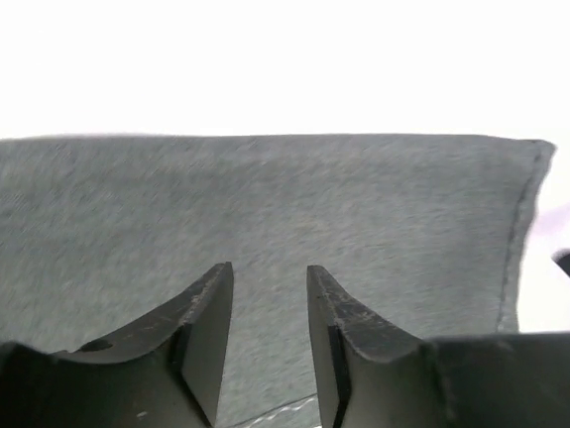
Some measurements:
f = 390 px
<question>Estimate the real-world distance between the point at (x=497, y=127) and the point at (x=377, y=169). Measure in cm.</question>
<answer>15.2</answer>
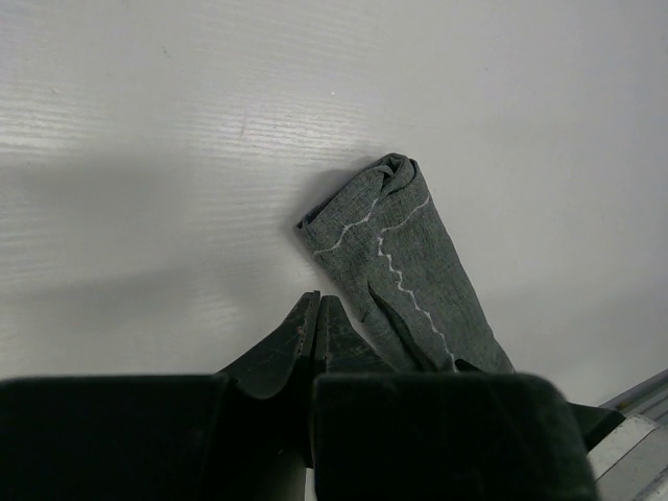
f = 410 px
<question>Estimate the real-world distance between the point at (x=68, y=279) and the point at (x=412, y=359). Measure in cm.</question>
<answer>21.7</answer>
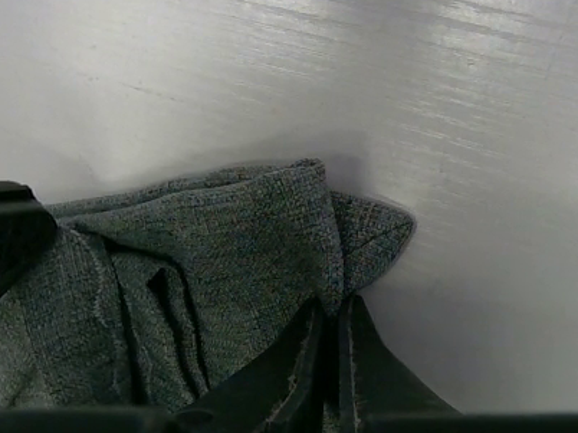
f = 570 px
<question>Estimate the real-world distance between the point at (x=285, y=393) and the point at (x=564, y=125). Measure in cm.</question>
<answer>7.5</answer>
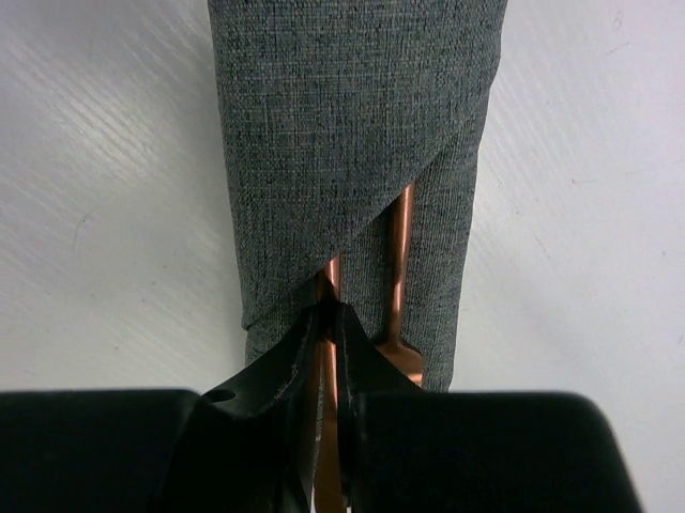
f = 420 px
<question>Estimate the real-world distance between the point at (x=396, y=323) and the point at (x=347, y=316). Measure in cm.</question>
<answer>3.9</answer>
